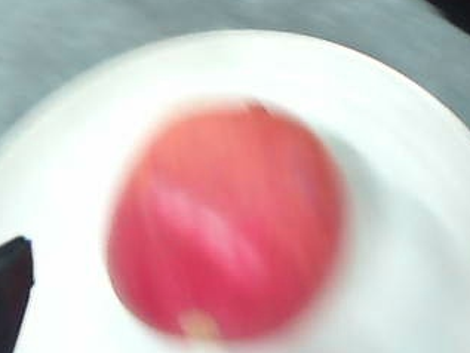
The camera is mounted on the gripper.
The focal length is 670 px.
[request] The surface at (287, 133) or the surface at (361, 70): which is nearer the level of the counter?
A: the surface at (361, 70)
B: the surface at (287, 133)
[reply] A
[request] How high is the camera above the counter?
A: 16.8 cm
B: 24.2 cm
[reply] B
